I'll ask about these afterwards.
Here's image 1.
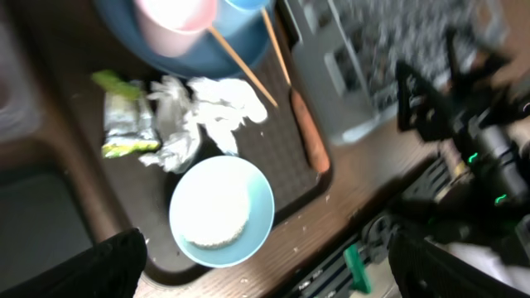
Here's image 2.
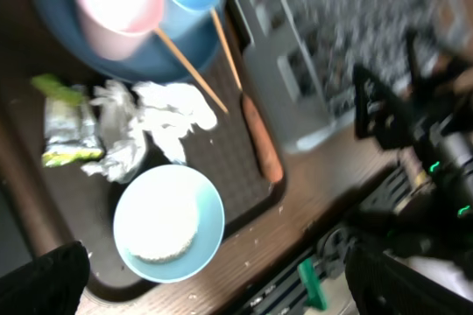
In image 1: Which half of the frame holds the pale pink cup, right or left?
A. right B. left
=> B. left
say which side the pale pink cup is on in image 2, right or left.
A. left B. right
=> A. left
